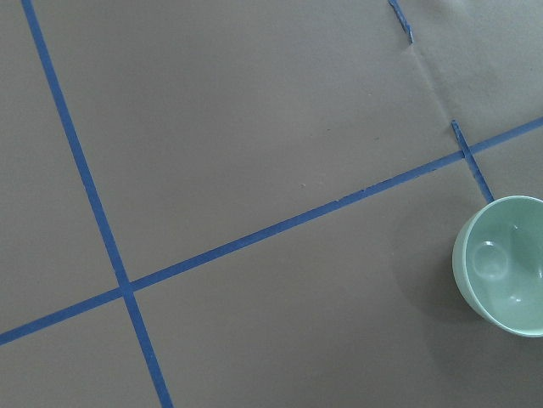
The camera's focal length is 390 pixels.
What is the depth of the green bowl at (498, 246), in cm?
39.6
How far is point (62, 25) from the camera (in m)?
0.43
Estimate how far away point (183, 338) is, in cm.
38.7
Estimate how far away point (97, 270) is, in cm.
38.9
